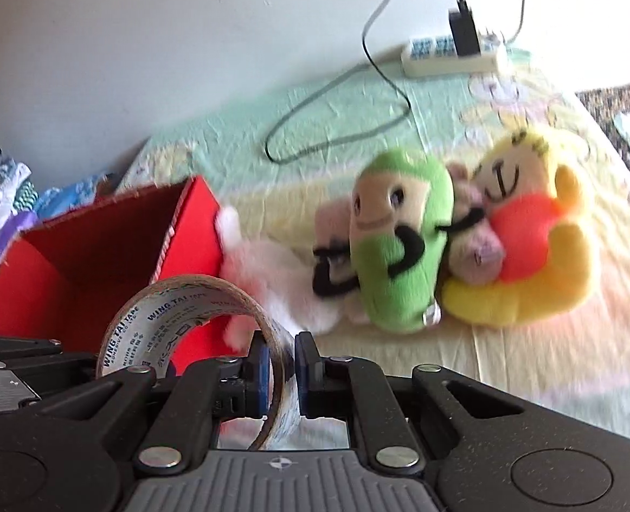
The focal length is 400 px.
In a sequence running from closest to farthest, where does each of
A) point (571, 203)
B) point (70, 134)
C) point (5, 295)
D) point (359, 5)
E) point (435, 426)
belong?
1. point (435, 426)
2. point (571, 203)
3. point (5, 295)
4. point (359, 5)
5. point (70, 134)

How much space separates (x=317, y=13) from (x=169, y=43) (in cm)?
27.3

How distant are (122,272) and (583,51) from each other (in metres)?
0.853

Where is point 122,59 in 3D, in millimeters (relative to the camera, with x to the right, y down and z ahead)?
(-361, -374, 644)

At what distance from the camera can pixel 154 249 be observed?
16.13 inches

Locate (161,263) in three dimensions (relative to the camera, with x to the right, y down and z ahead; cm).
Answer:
(-10.6, 0.6, 26.7)

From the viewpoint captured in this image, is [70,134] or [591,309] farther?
[70,134]

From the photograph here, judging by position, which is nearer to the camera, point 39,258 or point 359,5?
point 39,258

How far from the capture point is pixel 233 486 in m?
0.052

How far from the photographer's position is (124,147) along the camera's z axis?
799 mm

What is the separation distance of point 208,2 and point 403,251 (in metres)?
0.582

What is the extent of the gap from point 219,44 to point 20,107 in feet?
1.703

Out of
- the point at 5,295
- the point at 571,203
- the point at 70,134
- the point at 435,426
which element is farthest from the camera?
the point at 70,134

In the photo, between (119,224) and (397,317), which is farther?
(119,224)

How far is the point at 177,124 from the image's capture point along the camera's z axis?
75.4cm

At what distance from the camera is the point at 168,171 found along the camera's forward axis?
63.0cm

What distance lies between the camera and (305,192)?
47.7cm

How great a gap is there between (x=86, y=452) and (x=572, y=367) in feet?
0.983

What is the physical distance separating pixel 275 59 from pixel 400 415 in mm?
695

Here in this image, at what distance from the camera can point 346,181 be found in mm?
468

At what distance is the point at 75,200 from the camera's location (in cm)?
72.2

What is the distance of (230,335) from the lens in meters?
0.304

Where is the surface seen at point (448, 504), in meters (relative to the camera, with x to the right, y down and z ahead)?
(0.020, 0.036, 0.049)
